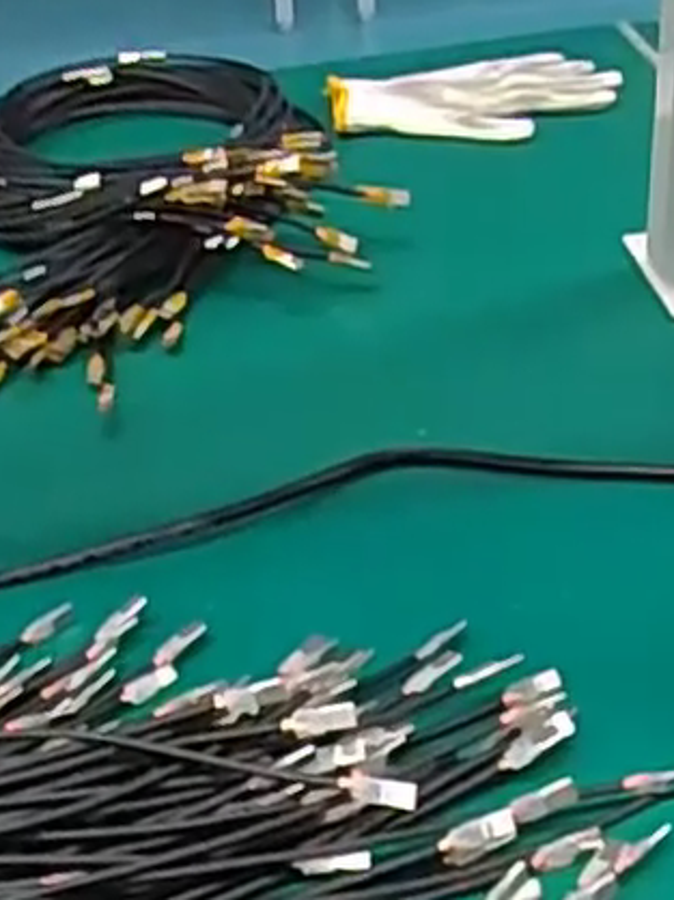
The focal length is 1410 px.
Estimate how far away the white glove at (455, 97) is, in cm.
97.7
